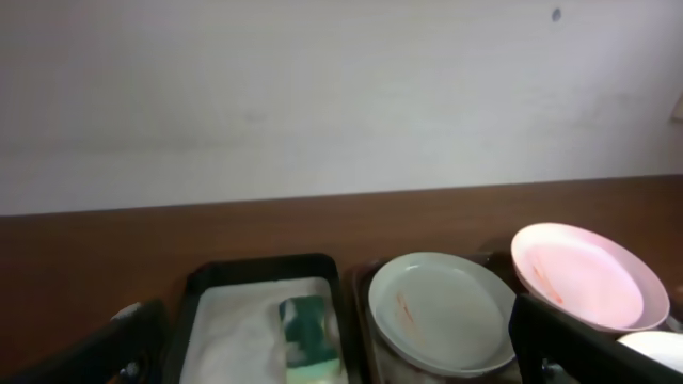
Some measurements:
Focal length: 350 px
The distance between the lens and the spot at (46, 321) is 419 mm.
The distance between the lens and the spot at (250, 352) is 383 mm.
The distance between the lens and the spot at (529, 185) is 746 mm.
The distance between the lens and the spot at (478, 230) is 598 mm.
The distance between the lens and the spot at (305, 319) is 388 mm.
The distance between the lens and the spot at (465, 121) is 662 mm.
